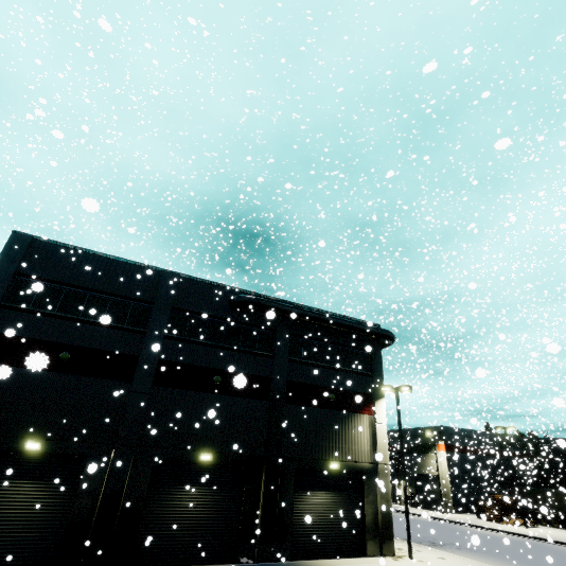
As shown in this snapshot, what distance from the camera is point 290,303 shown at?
81.0 ft

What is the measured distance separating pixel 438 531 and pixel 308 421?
22.2m

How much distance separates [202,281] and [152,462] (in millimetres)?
10684

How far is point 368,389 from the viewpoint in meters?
24.7

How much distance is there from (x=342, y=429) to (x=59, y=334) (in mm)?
17741

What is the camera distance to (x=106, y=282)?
20.3 metres

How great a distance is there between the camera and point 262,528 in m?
18.2

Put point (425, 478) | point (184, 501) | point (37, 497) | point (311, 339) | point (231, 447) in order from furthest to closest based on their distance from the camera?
point (425, 478), point (311, 339), point (231, 447), point (184, 501), point (37, 497)

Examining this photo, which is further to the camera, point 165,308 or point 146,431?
point 165,308

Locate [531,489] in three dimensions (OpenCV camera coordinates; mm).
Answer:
(32136, 26739, 42634)

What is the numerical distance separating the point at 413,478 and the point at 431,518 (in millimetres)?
12395

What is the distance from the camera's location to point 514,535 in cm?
3156

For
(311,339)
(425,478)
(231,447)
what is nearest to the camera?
(231,447)

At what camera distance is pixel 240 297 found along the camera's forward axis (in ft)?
73.4

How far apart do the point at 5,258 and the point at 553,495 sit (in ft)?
194

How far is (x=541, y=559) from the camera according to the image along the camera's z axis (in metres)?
23.0

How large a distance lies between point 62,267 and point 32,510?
11.7 meters

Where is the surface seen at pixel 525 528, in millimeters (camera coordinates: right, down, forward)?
(25817, 26217, 35204)

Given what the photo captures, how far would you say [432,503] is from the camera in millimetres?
48272

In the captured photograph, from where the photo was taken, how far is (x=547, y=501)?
134ft

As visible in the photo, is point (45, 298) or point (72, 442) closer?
point (72, 442)

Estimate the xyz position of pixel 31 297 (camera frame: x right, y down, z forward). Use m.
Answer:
(-13.32, 0.81, 18.59)
